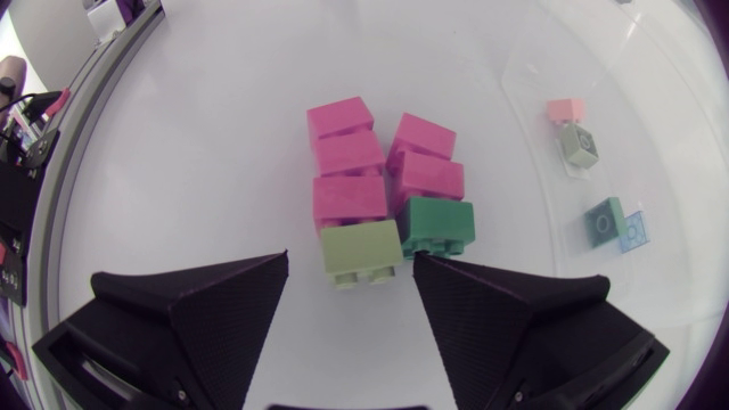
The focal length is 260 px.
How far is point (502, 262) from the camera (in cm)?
13.4
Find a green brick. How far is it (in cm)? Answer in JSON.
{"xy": [362, 252], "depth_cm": 10.2}
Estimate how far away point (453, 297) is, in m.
0.073
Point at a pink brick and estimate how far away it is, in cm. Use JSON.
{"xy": [350, 155], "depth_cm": 12.2}
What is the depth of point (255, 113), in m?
0.168
